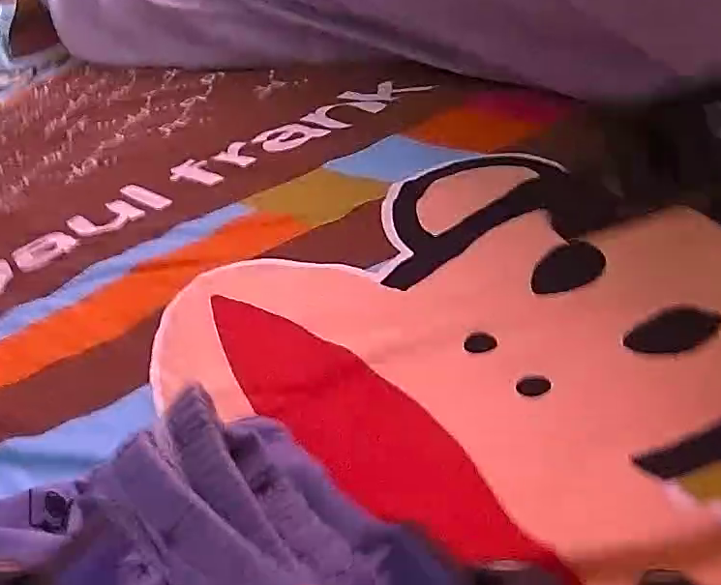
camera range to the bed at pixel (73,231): 20.2 inches
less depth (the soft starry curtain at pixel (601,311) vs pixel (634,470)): not in frame
